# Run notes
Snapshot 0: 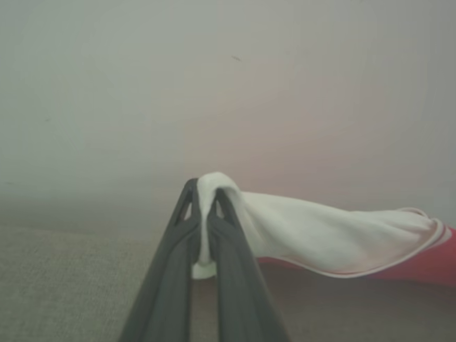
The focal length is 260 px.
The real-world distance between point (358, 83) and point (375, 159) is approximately 12.3 cm.
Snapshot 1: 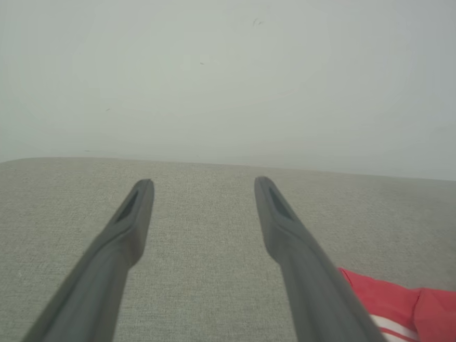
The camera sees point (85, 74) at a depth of 53.6 cm.
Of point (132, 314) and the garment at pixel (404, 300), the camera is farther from the garment at pixel (404, 300).
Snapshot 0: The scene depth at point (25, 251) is 20.6 cm.
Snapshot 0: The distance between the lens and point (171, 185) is 38.4 cm.
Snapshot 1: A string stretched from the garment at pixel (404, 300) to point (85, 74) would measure 65.9 cm.
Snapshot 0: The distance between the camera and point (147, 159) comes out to 35.8 cm.
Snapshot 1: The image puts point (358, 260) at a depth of 30.1 cm.
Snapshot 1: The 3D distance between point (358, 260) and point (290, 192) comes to 14.4 cm.
